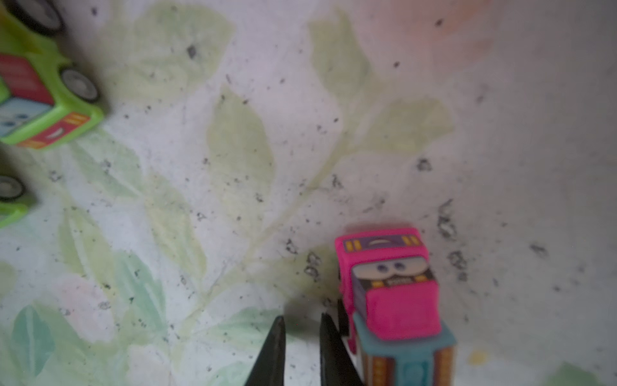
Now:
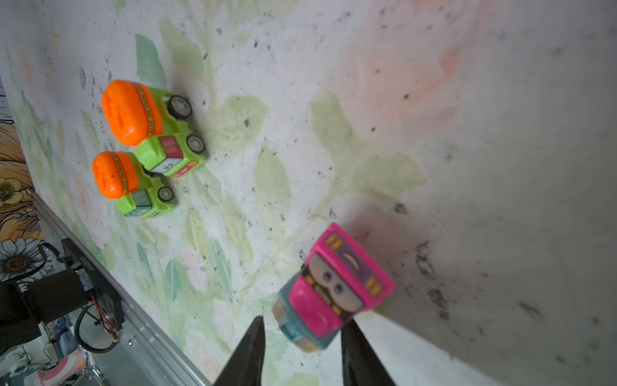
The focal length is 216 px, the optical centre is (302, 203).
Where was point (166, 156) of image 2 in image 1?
[10, 95]
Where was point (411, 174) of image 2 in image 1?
[439, 121]
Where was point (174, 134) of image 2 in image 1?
[28, 55]
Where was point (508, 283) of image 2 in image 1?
[523, 229]
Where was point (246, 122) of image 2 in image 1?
[190, 50]
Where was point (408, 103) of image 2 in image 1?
[441, 31]
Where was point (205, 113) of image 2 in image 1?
[97, 32]
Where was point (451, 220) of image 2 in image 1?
[478, 171]
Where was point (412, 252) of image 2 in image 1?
[434, 214]
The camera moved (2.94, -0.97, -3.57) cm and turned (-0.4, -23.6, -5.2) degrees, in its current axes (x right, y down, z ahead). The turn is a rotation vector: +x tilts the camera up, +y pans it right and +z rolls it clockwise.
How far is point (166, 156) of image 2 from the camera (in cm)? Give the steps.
Match in image 1: (10, 95)
Lens distortion: small
Without the rotation = (10, 95) rotated by (0.4, 23.6, 5.2) degrees = (184, 112)
Disparity in y = 112 − 156 = -44 px
Pixels from centre = 112 − 203 = -91 px
Depth = (focal length × move down − pixels from centre × move ahead) / disparity = (216 × (-0.97) − (-91) × (-3.57)) / (-44) = (-209.52 − 324.87) / (-44) = -534.39 / (-44) = 12.1 cm
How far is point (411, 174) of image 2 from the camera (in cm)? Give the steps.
Match in image 1: (439, 121)
Lens distortion: small
Without the rotation = (439, 121) rotated by (0.4, 23.6, 5.2) degrees = (636, 101)
Disparity in x = 636 − 411 = 225 px
Pixels from centre = 636 − 302 = 334 px
Depth = (focal length × move right − pixels from centre × move ahead) / disparity = (216 × 2.94 − 334 × (-3.57)) / 225 = (635.04 − (-1192.38)) / 225 = 1827.42 / 225 = 8.1 cm
